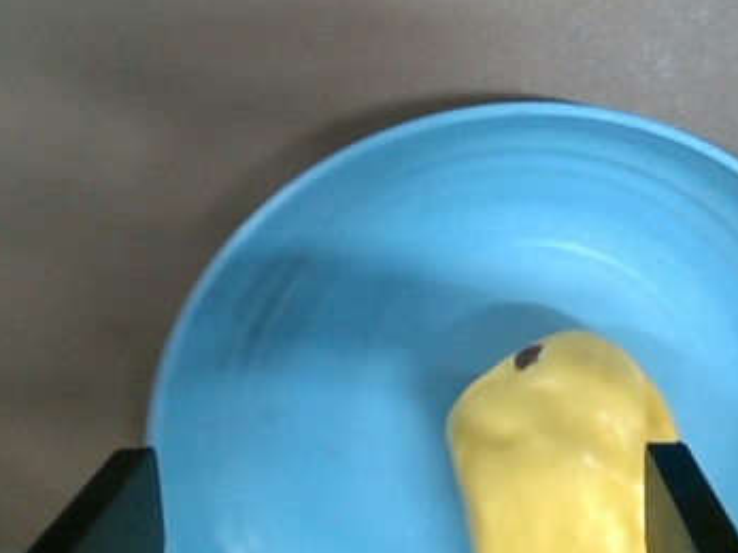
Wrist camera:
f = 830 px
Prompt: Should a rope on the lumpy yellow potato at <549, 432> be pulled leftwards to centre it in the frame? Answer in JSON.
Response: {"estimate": "yes"}

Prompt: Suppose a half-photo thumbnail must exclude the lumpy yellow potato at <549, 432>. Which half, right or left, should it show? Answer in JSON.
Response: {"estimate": "left"}

